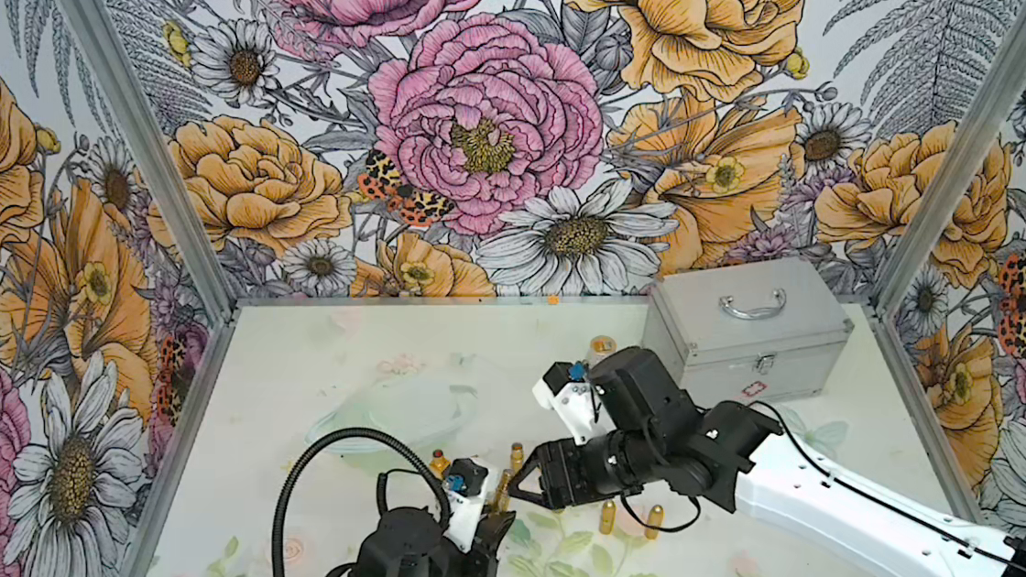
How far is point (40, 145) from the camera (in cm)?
81.1
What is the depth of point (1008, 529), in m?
0.974
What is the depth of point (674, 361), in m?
1.005
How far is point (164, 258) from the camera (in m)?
1.094
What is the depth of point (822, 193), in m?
1.111
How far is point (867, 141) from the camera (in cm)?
104.1
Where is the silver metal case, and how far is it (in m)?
(783, 323), 1.004 m
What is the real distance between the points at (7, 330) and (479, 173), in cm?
64.0
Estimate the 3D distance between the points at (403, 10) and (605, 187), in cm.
38.9
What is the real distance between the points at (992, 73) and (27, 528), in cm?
134.7
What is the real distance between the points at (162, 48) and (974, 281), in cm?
119.8
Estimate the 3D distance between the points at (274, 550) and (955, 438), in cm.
101.7
